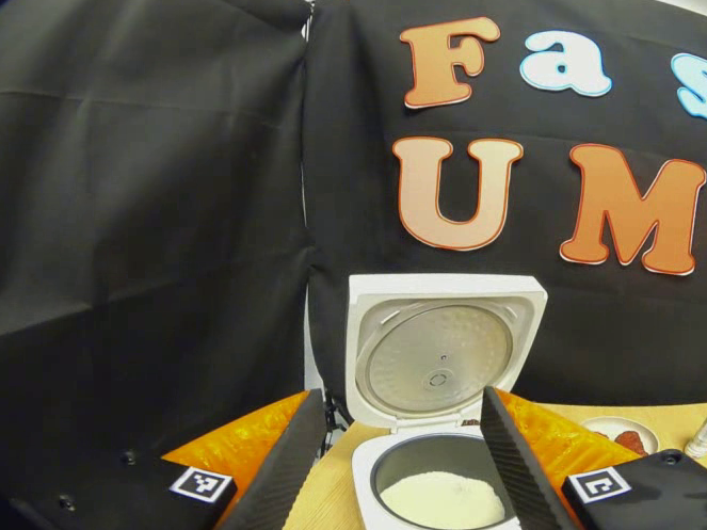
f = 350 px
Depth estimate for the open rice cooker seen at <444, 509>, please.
roughly 35.9 cm

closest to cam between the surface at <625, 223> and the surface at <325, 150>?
the surface at <625, 223>

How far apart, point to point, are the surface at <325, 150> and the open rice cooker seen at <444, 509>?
roughly 98.1 cm

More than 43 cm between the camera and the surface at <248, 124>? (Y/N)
Y

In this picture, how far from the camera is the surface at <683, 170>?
roughly 48.2 cm

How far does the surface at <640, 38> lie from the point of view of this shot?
roughly 44.5 cm

